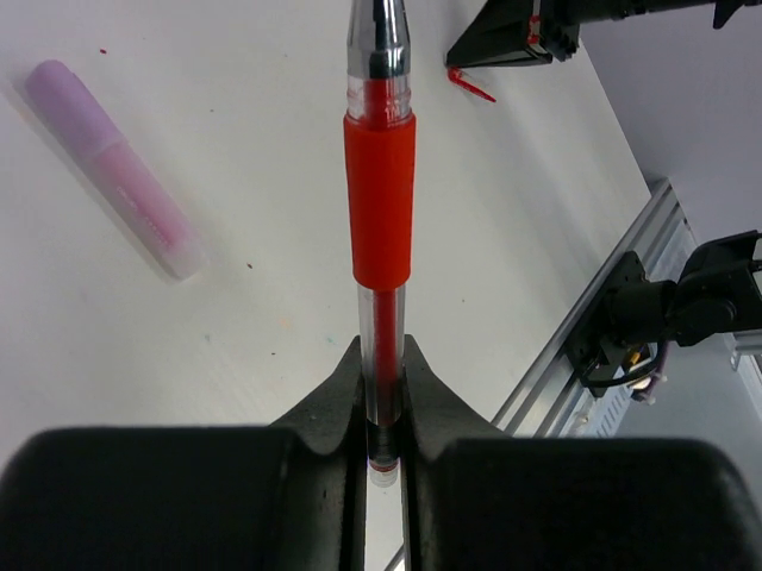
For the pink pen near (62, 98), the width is 2.6 centimetres.
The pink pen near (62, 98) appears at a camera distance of 22.0 centimetres.
